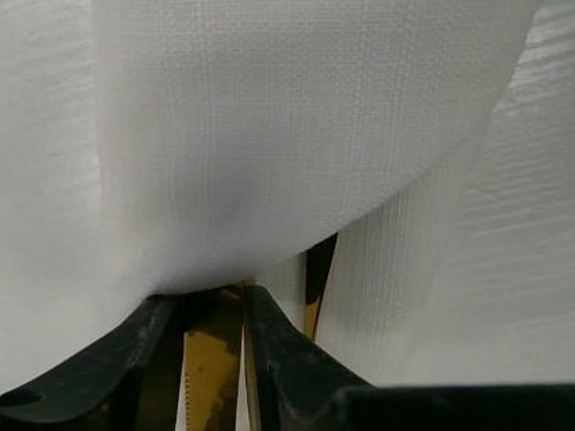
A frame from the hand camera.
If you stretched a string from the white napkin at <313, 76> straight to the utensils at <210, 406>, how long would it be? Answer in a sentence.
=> Going straight from the white napkin at <313, 76> to the utensils at <210, 406> covers 0.088 metres.
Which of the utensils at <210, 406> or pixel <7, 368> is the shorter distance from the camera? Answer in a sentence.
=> Measured from the camera, the closer of the utensils at <210, 406> and pixel <7, 368> is the utensils at <210, 406>.
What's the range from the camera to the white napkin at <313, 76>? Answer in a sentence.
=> In this image, the depth of the white napkin at <313, 76> is roughly 0.121 metres.
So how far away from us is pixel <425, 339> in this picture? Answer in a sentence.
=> The distance from the camera to pixel <425, 339> is 0.175 metres.
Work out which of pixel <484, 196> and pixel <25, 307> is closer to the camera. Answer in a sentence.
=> Between pixel <25, 307> and pixel <484, 196>, the nearer to the camera turns out to be pixel <484, 196>.
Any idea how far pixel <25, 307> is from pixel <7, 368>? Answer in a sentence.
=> The actual distance between pixel <25, 307> and pixel <7, 368> is close to 0.033 metres.
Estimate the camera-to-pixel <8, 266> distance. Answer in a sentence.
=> The distance between the lens and pixel <8, 266> is 0.162 metres.
